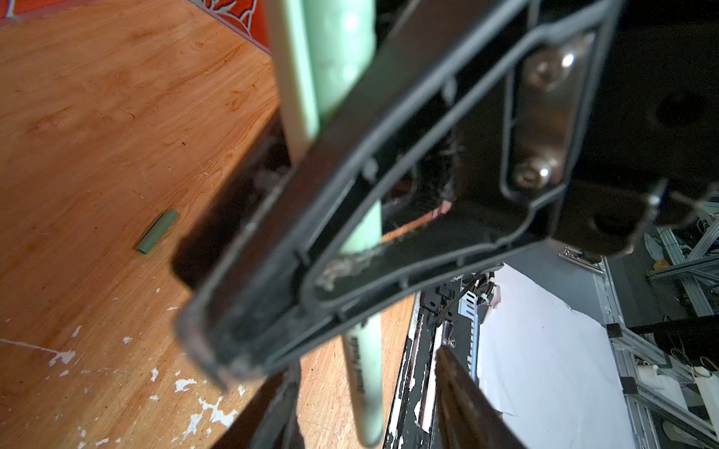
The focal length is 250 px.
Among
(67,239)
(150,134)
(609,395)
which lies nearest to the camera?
(67,239)

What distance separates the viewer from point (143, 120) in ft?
1.228

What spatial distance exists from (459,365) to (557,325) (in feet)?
2.002

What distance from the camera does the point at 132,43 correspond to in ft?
1.398

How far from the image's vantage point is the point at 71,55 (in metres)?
0.374

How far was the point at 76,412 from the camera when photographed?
0.754ft

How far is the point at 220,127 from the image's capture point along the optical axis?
422mm

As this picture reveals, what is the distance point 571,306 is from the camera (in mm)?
579

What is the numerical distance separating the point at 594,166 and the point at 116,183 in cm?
46.0

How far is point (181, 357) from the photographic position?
0.274m

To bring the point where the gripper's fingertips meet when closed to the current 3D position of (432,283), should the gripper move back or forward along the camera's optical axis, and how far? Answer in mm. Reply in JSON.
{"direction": "back", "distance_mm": 39}

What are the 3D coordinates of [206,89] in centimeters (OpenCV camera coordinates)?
(-28.0, -20.8, 44.5)

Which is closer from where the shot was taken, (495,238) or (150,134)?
(495,238)

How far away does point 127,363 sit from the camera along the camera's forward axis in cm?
25.6

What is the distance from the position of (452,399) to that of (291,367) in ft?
0.160

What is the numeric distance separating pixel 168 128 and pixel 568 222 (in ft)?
1.619

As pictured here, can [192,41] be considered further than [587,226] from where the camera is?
Yes

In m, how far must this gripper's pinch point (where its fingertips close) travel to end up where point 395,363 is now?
0.309

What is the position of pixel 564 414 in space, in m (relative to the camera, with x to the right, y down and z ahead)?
(0.345, 0.325, 0.439)

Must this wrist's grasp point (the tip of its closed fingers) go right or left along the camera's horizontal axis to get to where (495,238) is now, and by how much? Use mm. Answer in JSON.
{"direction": "right", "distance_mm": 32}

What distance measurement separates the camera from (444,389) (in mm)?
76

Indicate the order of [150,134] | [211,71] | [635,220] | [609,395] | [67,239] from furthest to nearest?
[609,395] > [211,71] > [150,134] > [67,239] > [635,220]

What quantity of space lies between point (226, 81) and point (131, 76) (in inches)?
5.32

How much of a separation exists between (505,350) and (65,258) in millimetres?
626

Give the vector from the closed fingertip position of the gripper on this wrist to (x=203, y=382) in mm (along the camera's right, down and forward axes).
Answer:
(-175, 118, 179)

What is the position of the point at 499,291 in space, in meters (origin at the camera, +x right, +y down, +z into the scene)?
(0.265, 0.141, 0.501)

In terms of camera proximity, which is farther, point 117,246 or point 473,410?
point 117,246
